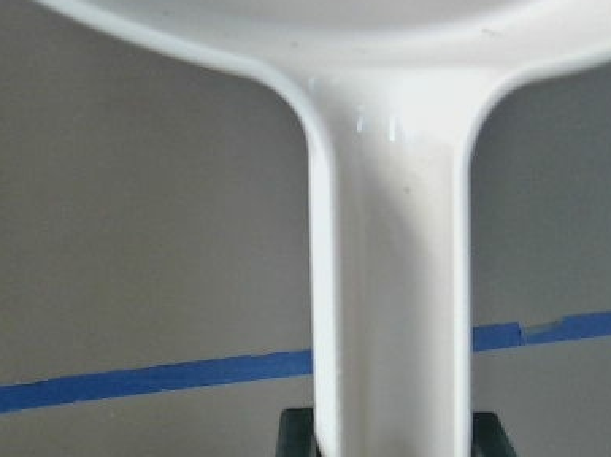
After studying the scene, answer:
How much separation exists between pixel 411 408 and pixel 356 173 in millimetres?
49

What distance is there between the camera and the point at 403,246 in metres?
0.150

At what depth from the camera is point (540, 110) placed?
233 millimetres

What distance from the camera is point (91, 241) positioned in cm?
22.1

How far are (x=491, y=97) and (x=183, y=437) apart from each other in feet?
0.502

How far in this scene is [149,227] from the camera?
0.731 feet

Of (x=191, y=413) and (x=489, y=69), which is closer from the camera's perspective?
(x=489, y=69)

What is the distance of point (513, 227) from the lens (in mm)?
241

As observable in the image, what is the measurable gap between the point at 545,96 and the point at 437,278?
11.1cm

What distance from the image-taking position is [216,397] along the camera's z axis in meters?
0.239

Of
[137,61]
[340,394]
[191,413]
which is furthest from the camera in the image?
[191,413]

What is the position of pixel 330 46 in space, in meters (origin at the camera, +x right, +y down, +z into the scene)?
(0.007, -0.047, 0.193)

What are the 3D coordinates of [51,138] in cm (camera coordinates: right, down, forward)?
(-7.1, -2.5, 21.2)

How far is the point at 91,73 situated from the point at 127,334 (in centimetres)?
7.8

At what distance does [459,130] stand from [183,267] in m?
0.109

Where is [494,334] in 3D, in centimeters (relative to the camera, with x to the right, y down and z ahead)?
(6.5, 3.6, 24.9)

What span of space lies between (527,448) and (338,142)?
6.47 inches

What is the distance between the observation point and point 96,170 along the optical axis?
8.51 inches

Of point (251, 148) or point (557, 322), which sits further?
point (557, 322)

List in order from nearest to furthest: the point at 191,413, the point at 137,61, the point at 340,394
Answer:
1. the point at 340,394
2. the point at 137,61
3. the point at 191,413

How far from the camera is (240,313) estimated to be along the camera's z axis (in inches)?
9.19

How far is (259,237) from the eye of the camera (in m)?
0.228
